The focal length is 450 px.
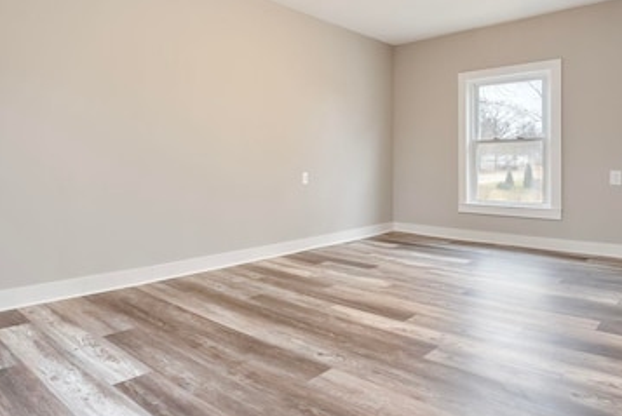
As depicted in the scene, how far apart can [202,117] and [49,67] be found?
1.23 m

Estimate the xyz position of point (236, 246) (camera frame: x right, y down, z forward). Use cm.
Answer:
(-69, 33, 405)

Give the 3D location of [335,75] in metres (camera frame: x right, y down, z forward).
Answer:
(0.26, -1.52, 4.98)

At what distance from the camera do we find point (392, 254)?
452 centimetres

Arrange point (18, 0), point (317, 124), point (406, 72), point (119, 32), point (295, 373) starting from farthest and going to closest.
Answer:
point (406, 72), point (317, 124), point (119, 32), point (18, 0), point (295, 373)

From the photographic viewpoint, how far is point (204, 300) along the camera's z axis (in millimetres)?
2995

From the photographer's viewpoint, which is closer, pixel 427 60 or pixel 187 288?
pixel 187 288

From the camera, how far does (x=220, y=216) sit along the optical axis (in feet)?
12.8

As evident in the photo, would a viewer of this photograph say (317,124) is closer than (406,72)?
Yes

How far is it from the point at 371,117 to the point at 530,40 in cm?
189

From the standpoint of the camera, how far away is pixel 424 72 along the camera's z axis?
5625mm

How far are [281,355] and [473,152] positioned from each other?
4.03 meters

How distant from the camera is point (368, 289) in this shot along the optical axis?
3318 millimetres

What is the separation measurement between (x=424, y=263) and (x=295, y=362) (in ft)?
7.50

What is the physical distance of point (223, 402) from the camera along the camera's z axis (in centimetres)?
177

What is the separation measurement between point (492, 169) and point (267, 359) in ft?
13.3

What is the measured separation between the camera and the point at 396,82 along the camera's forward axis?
5.88m

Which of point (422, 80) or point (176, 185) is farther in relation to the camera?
point (422, 80)

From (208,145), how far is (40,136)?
4.32ft

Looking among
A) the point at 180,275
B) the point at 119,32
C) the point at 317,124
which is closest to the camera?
the point at 119,32

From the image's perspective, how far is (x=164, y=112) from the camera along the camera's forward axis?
336cm

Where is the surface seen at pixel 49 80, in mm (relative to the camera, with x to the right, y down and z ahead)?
(-1708, -832, 2712)

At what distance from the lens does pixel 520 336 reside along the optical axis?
250 cm
